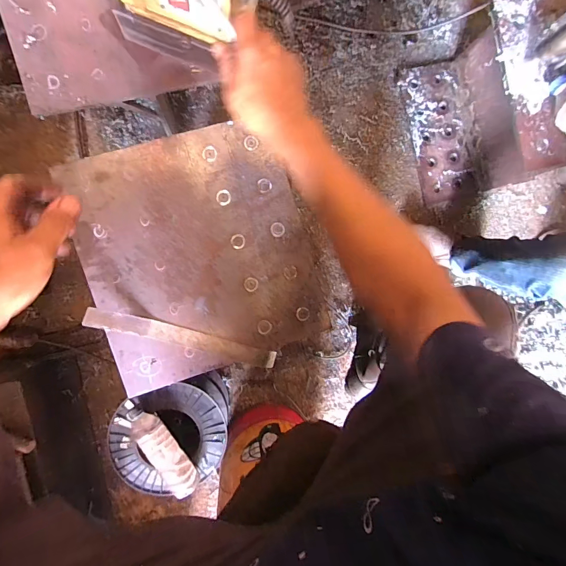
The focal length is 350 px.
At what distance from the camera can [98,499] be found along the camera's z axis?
3.287 ft

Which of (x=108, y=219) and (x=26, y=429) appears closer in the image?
(x=108, y=219)

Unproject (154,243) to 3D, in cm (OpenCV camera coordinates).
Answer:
(-22.2, -6.8, 60.1)

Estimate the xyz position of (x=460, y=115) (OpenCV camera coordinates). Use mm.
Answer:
(560, -530, 1101)

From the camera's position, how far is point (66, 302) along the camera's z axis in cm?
96.5

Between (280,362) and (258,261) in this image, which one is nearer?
(258,261)

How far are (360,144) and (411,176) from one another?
196mm

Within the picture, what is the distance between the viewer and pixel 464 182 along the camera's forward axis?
43.22 inches

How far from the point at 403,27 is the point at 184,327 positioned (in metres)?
1.11

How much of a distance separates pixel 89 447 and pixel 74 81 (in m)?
0.94

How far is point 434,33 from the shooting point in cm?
108.1

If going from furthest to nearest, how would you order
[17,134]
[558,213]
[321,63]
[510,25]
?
[558,213], [321,63], [17,134], [510,25]

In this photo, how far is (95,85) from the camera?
22.87 inches

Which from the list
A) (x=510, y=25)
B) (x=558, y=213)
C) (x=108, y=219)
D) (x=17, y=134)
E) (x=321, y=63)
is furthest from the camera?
(x=558, y=213)

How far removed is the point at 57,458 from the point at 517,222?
156.8 centimetres

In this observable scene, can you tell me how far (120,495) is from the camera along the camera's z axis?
40.53 inches

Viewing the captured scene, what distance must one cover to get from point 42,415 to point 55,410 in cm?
3.0

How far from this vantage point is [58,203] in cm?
30.7

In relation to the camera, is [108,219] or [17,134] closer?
[108,219]

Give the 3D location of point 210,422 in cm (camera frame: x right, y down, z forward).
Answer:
(-17.4, 33.4, 83.6)

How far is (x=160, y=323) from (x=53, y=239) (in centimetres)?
33.1

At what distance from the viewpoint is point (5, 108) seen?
0.92 meters

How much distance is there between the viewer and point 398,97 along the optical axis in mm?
1076
